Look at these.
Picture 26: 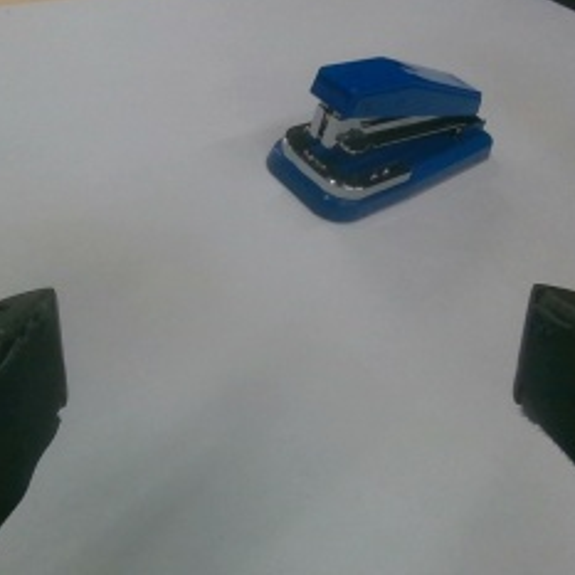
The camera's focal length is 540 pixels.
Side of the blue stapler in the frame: right.
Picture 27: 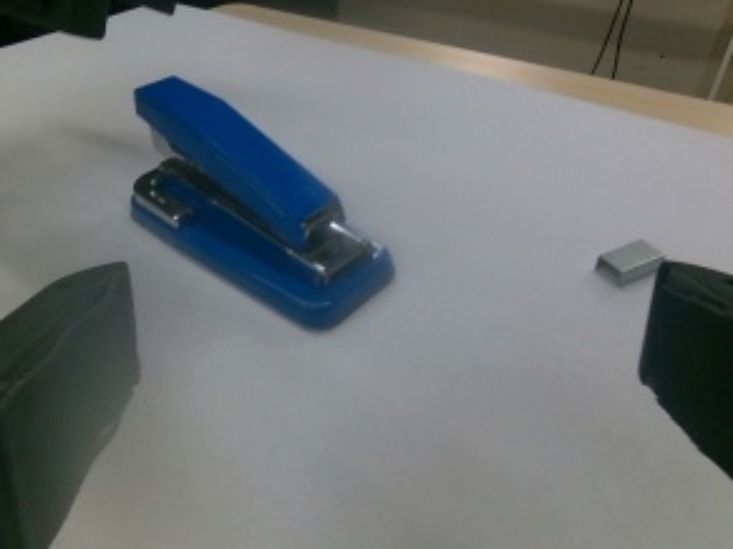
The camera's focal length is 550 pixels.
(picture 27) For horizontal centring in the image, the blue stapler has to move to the right.
